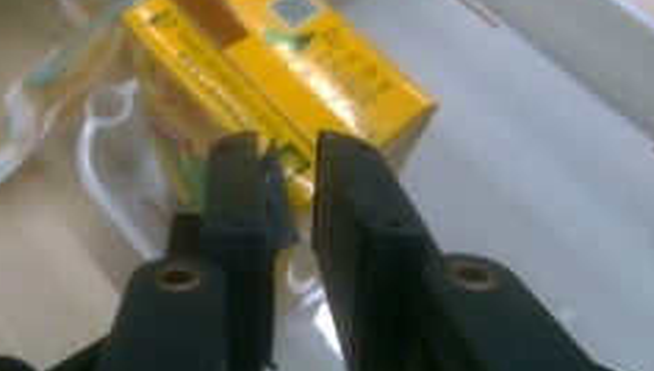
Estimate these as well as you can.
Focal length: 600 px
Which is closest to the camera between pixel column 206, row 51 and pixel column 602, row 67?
pixel column 206, row 51

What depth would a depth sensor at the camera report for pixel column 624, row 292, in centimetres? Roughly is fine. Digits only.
25

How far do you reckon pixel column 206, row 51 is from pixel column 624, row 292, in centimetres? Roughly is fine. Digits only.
19

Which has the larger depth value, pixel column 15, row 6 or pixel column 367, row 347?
pixel column 15, row 6

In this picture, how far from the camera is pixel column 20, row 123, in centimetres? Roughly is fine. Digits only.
19

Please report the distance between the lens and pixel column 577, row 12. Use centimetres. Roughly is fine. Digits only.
27

